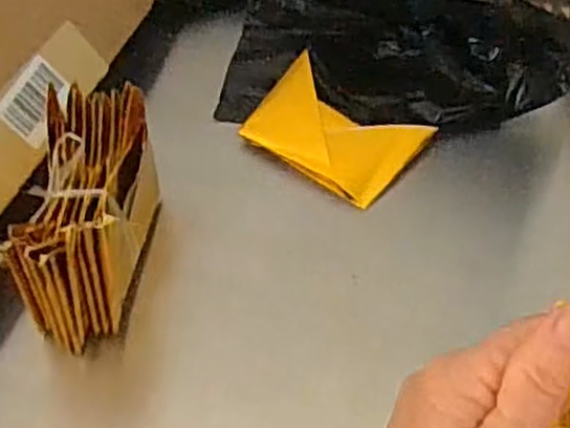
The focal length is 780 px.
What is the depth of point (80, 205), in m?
0.36
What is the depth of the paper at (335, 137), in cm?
48.0
